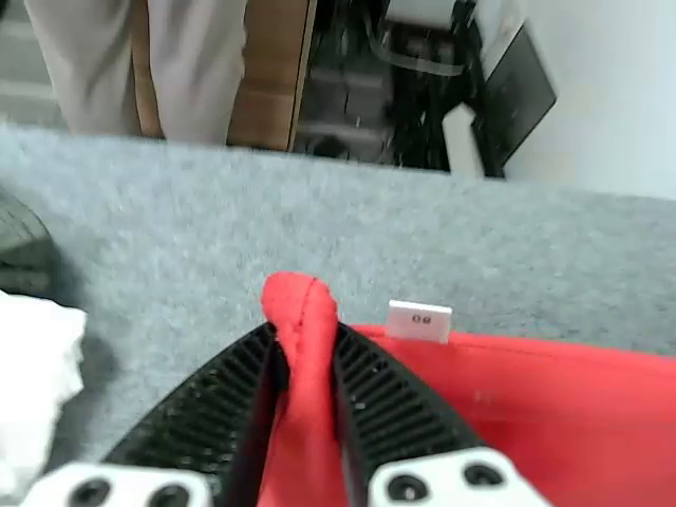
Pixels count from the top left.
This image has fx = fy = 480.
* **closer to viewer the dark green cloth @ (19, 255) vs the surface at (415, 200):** The dark green cloth @ (19, 255).
